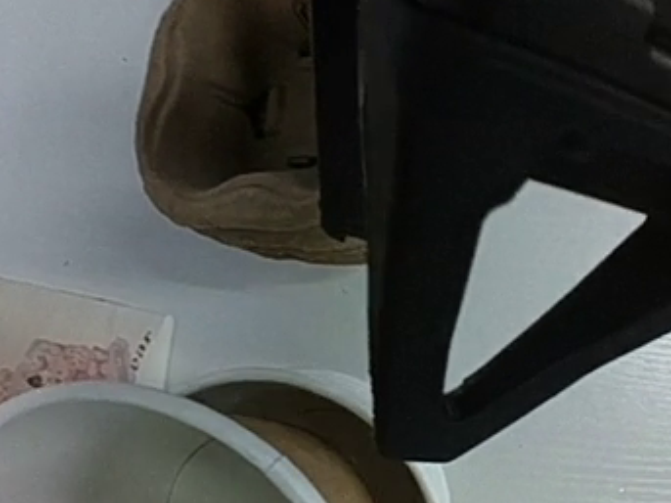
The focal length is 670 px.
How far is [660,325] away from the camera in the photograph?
0.287 ft

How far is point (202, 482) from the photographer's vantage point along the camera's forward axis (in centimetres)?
15.3

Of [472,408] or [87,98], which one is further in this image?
[87,98]

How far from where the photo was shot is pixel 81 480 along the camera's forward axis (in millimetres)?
124

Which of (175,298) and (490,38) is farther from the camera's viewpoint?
(175,298)

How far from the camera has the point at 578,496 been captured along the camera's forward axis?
25.6 cm

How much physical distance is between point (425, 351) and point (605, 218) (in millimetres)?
215

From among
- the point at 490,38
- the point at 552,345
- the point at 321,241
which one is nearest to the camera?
the point at 490,38

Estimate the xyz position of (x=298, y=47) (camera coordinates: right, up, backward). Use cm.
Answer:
(-1.5, 8.0, -25.3)

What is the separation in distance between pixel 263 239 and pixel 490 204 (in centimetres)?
15.8

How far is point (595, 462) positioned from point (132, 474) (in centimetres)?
19.9

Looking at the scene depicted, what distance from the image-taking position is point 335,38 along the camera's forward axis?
13.9 centimetres

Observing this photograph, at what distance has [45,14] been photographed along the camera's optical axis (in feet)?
1.21

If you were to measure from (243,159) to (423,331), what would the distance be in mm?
174

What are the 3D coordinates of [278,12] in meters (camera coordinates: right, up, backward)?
(-0.022, 0.090, -0.240)

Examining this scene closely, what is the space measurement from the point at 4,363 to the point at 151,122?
0.315ft

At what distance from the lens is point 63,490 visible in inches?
4.78

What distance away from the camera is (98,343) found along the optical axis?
25.2 cm

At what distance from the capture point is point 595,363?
9.5 centimetres

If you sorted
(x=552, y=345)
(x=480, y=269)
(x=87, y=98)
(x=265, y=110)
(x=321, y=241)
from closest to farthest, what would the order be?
(x=552, y=345) → (x=321, y=241) → (x=265, y=110) → (x=480, y=269) → (x=87, y=98)

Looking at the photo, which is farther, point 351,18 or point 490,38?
point 351,18

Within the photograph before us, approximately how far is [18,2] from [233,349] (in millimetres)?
271

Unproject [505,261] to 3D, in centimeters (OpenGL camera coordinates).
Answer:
(7.4, -0.4, -28.2)
